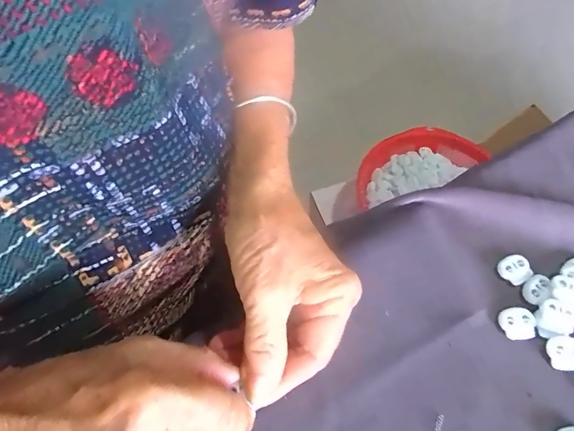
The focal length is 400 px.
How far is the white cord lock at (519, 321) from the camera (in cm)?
25.3
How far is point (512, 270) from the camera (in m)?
0.271
